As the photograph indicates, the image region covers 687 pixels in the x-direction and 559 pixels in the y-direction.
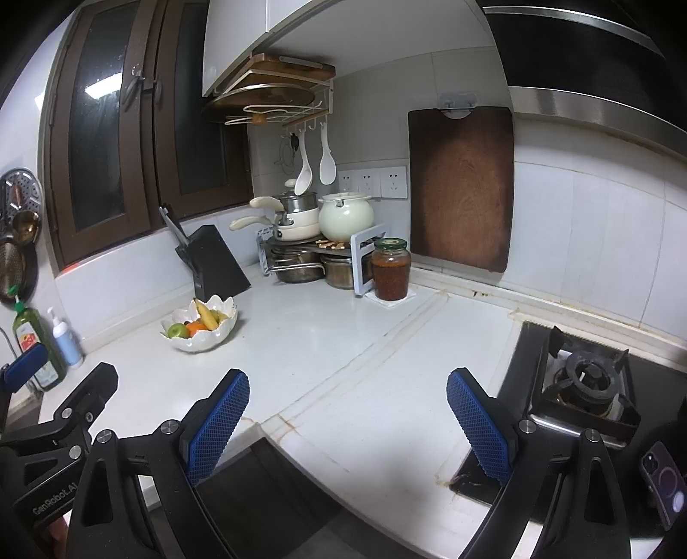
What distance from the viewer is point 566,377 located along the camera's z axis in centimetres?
32.2

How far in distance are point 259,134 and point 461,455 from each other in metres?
1.016

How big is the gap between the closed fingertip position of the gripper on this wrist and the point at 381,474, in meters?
0.224

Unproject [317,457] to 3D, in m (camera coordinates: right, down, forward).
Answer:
(-0.039, 0.206, 0.290)

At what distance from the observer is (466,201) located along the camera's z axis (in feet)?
1.779

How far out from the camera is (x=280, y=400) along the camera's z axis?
387mm

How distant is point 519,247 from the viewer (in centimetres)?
51.5

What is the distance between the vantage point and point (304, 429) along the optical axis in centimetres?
33.2

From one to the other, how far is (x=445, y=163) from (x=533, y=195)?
220mm

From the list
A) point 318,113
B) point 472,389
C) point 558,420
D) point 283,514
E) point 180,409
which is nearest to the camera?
point 472,389

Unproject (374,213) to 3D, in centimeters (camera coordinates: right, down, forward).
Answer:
(8.2, -24.6, 77.0)

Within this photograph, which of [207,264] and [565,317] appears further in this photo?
[207,264]

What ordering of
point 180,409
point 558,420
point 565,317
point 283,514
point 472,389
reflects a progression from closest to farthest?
point 472,389
point 558,420
point 180,409
point 283,514
point 565,317

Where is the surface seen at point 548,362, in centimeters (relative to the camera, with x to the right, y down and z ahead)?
(36.6, 12.3, 37.0)

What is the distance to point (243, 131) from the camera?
2.558ft

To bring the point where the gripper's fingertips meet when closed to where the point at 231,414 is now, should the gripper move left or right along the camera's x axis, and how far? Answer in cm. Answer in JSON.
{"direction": "left", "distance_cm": 4.8}

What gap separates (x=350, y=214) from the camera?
2.178ft

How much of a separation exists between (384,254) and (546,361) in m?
0.424

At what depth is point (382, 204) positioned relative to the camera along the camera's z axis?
2.422 feet

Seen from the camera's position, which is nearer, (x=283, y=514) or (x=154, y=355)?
(x=283, y=514)

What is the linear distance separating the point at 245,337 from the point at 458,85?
0.776 m

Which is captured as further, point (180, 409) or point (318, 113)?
point (318, 113)

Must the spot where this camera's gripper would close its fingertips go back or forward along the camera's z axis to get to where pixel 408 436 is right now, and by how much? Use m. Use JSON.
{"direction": "forward", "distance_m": 0.180}

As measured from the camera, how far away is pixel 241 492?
344mm

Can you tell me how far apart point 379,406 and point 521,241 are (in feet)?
1.562

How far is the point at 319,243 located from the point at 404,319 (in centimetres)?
31.8

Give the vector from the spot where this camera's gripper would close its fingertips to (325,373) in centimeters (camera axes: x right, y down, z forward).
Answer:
(-3.9, 9.8, 31.2)
